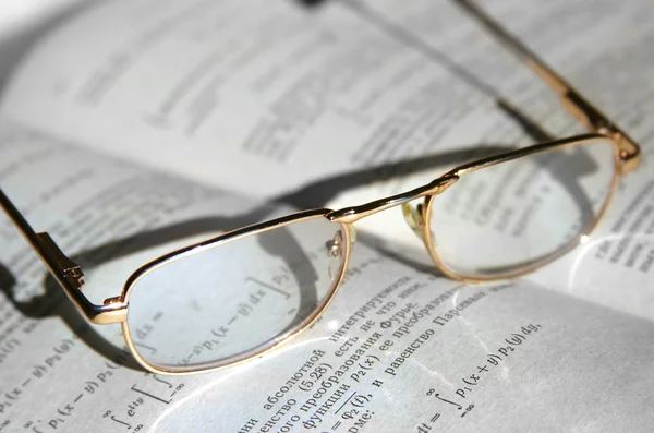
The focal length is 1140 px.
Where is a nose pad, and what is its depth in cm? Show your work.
Position in the image: (335, 253)
Opposite edges: (332, 278), (337, 230)
Size in pixels = √((337 - 332)² + (278 - 230)²) = 48 px
Physical size ≈ 1.0 cm
Distance from the camera = focal length · physical size / size in pixels = 1140 · 1.0 / 48 = 23.8 cm
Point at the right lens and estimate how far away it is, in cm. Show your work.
Position in the image: (235, 296)
Opposite edges: (133, 341), (347, 245)
Size in pixels = √((347 - 133)² + (341 - 245)²) = 235 px
Physical size ≈ 5.0 cm
Distance from the camera = focal length · physical size / size in pixels = 1140 · 5.0 / 235 = 24.3 cm
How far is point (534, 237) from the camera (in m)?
0.26
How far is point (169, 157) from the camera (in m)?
0.29
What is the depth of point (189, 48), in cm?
31.6
